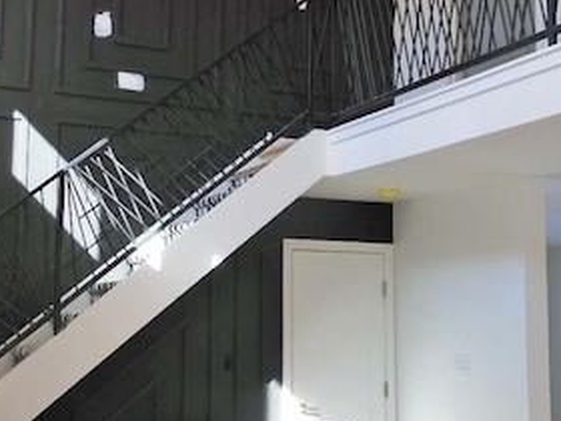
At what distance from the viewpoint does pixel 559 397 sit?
1063 centimetres

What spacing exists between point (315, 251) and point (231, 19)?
6.42ft

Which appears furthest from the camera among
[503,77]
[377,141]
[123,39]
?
[123,39]

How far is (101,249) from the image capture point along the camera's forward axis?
631 centimetres

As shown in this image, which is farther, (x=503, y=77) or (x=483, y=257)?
(x=483, y=257)

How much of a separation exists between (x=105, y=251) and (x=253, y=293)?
1195 mm

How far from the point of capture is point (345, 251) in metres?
7.07

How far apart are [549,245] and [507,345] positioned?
504 centimetres

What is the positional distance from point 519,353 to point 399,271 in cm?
154

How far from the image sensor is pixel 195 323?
21.7ft

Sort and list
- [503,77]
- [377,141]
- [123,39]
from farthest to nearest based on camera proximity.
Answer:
[123,39] → [377,141] → [503,77]

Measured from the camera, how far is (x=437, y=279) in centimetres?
667

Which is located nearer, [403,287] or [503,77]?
[503,77]

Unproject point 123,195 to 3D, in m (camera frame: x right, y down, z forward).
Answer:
(-1.14, -0.11, 6.47)

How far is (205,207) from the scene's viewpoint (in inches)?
251

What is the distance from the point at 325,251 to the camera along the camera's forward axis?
23.0ft

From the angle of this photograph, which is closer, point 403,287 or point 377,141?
point 377,141

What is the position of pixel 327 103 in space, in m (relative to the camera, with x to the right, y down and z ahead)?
(0.38, -0.86, 7.15)

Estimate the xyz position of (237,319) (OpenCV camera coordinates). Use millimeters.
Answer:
(-325, 828, 6728)

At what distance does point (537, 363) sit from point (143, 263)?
2644 mm

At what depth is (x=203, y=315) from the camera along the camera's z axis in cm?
663

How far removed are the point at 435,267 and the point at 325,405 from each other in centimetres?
136

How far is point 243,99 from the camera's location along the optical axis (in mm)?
6977
